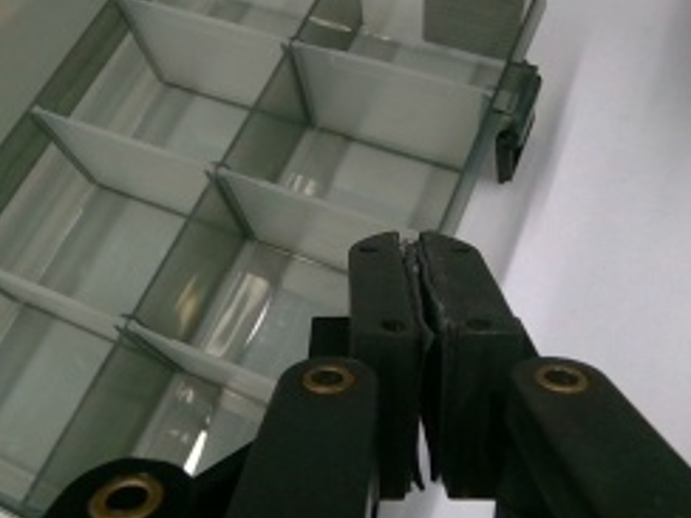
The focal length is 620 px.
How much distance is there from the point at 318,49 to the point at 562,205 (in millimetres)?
92

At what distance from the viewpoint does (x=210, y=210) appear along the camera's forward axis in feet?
0.57

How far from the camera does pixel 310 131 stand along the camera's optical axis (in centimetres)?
22.2

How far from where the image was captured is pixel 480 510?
0.16m

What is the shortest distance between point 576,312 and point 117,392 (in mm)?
133

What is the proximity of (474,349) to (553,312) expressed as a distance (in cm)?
11.7

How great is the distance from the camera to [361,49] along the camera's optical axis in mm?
235

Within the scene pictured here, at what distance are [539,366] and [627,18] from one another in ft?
0.68

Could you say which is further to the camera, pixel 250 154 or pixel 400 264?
pixel 250 154

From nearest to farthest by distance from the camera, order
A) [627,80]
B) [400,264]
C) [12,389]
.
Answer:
[400,264] < [12,389] < [627,80]

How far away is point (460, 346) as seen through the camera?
0.08m

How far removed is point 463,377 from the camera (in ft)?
0.26

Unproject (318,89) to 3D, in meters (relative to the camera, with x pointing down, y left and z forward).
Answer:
(-0.055, 0.009, 0.201)

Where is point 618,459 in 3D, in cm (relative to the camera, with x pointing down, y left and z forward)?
(2.0, -2.7, 5.8)

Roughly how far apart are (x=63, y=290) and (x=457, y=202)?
0.13m

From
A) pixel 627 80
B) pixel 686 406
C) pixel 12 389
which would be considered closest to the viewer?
pixel 686 406

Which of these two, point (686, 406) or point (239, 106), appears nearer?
point (686, 406)

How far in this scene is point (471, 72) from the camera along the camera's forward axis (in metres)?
0.23

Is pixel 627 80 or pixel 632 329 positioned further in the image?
pixel 627 80

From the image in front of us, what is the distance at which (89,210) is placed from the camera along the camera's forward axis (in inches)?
8.61

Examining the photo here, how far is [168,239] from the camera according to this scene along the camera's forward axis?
8.29 inches

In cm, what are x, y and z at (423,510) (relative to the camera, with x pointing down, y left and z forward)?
(6.9, -2.1, 16.5)

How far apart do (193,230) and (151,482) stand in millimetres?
114
